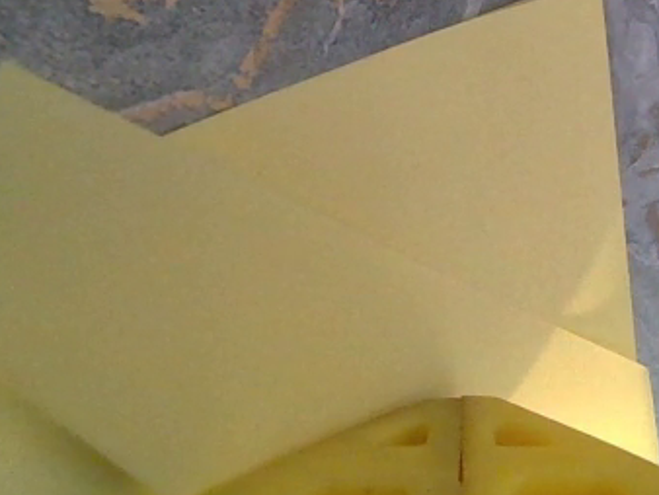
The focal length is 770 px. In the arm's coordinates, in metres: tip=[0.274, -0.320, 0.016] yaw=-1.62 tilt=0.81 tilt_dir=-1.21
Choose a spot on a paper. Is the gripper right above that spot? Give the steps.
Paper: at (197, 324)
Spot straight below the gripper: (442, 436)
Gap right in the image ≈ -0.031 m
Gap up in the image ≈ 0.022 m
Image right, in the arm's axes = (cos(yaw), sin(yaw)) = (cos(-1.62), sin(-1.62)) = (-0.049, -0.999)
Image up, in the arm's axes = (-sin(yaw), cos(yaw)) = (0.999, -0.049)
Move = gap right · image right + gap up · image up = -0.031 · (-0.049, -0.999) + 0.022 · (0.999, -0.049) = (0.023, 0.030) m
Goal = tip + move = (0.274, -0.320) + (0.023, 0.030) = (0.297, -0.290) m
Distance to move = √(0.023² + 0.030²) = 0.038 m
Lined up (within 0.02 m)? 0.038 ≥ 0.02, so no
